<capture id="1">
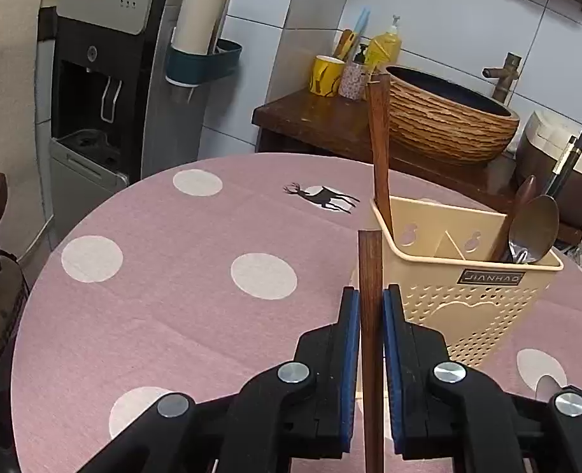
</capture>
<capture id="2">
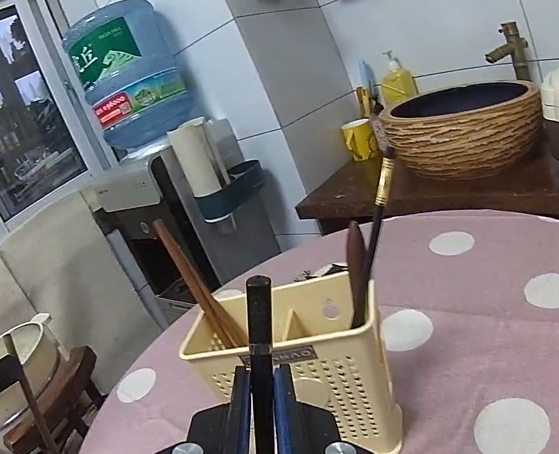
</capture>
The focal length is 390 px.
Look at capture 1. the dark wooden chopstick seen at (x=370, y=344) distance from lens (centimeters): 11.3
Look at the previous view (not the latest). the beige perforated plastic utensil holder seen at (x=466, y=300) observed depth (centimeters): 23.8
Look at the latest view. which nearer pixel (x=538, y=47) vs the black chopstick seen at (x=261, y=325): black chopstick seen at (x=261, y=325)
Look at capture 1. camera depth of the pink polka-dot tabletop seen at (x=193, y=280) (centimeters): 37.8
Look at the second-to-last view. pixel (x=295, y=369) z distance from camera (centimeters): 8.3
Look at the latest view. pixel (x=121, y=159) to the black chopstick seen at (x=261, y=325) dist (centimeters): 118.3
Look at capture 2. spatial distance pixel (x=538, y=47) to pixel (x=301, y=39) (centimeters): 65.3
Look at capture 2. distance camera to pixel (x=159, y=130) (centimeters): 93.5
